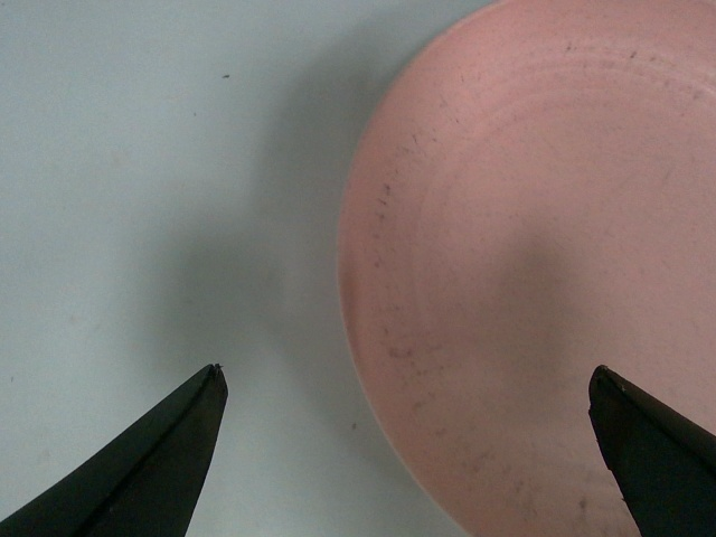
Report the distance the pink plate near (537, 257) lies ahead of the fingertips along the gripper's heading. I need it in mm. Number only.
71
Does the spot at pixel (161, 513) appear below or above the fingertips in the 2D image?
below
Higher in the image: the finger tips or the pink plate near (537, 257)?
the pink plate near (537, 257)
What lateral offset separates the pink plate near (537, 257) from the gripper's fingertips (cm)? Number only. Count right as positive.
5.9
